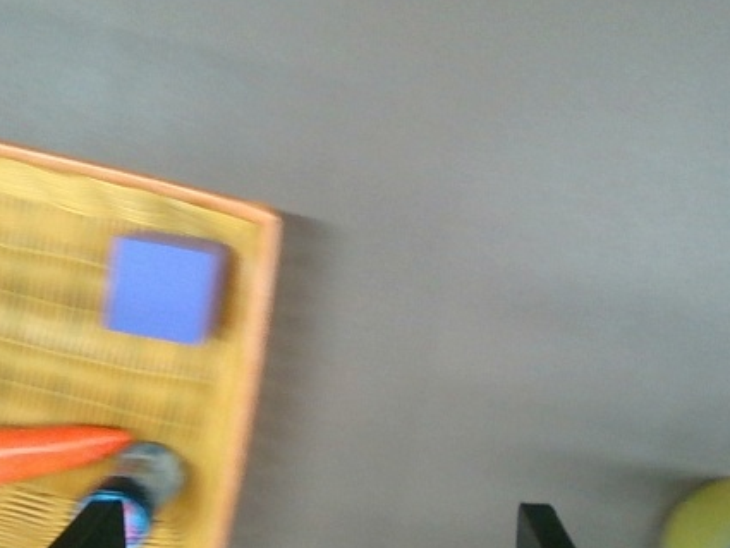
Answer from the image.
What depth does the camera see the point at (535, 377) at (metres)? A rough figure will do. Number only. 0.50
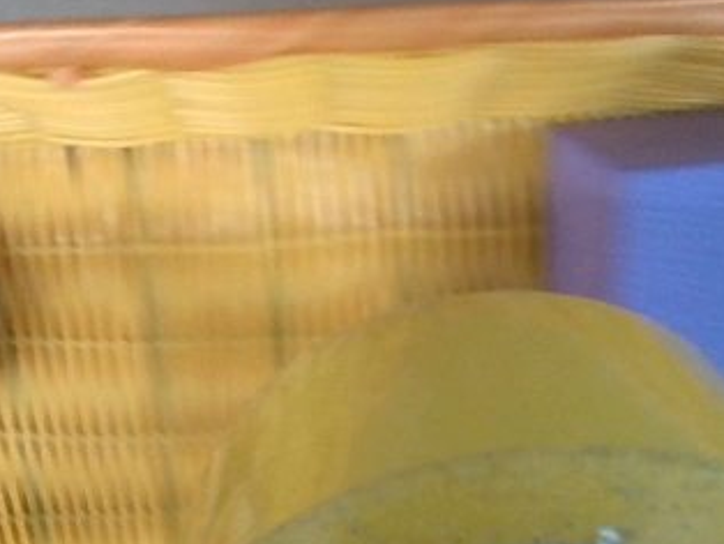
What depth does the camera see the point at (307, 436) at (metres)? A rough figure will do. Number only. 0.13
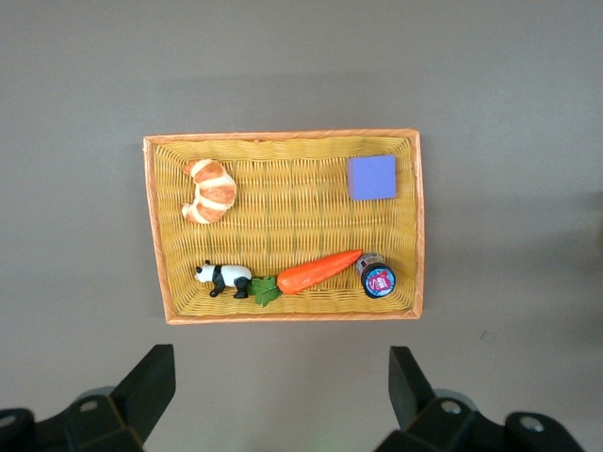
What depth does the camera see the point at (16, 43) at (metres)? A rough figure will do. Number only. 0.55
